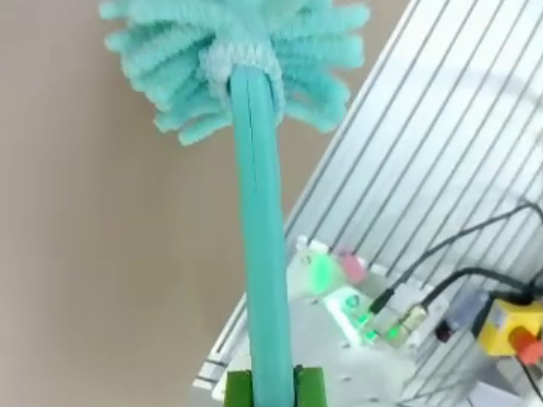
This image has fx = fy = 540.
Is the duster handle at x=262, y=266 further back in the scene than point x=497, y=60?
No.
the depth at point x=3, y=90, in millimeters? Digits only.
336
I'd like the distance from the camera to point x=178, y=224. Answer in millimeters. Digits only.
410
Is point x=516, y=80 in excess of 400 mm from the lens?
Yes.
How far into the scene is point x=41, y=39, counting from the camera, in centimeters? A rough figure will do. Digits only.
33
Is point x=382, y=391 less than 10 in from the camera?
No.
